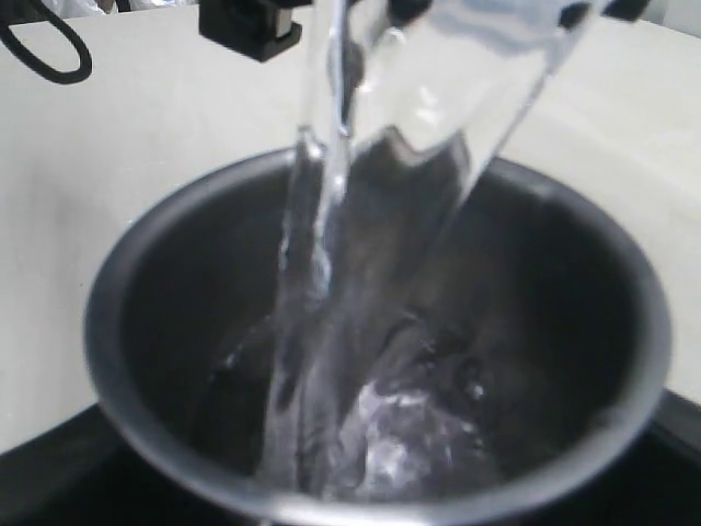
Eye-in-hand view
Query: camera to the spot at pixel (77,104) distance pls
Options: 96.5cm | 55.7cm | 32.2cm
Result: 32.2cm
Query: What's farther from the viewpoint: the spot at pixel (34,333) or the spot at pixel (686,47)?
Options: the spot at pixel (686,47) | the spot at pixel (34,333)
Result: the spot at pixel (686,47)
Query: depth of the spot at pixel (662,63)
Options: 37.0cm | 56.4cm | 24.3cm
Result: 37.0cm
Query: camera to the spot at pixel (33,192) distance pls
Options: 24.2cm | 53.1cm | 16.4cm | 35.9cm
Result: 24.2cm
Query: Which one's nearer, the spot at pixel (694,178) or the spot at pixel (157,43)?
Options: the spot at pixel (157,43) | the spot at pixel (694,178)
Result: the spot at pixel (694,178)
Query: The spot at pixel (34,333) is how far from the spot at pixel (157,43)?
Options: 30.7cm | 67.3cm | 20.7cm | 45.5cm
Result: 30.7cm
